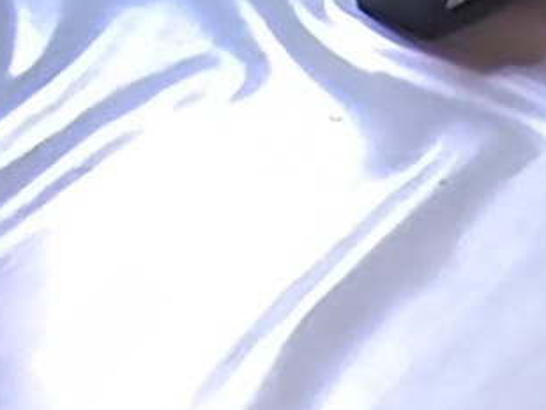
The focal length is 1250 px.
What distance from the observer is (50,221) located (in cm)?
65.6

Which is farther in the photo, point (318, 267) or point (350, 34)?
point (350, 34)

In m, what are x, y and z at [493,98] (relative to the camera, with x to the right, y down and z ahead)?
(0.129, -0.062, 0.724)

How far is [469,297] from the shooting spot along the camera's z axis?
1.927ft

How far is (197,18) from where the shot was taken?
787mm

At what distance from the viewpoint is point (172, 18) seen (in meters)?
0.789

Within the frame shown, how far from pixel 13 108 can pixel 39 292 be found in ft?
0.625

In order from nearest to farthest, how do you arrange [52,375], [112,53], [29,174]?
[52,375] < [29,174] < [112,53]

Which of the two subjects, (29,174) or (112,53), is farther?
(112,53)

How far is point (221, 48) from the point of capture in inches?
30.09

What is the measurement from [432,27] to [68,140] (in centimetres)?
23.3

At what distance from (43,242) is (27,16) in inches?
9.48

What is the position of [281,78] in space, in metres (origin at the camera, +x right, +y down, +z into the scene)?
(0.005, -0.076, 0.750)

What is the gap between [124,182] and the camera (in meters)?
0.682

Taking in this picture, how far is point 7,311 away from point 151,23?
258 mm

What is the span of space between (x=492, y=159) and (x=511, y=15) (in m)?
0.140

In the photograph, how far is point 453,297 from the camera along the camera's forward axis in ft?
1.933

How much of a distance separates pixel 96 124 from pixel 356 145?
15.1cm

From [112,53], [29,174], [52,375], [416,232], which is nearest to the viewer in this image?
[52,375]

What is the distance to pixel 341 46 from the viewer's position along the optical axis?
2.534ft

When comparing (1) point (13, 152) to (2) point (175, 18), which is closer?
(1) point (13, 152)

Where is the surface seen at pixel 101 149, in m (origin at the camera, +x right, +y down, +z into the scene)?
(-0.097, -0.032, 0.707)

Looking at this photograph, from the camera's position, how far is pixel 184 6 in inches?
31.42
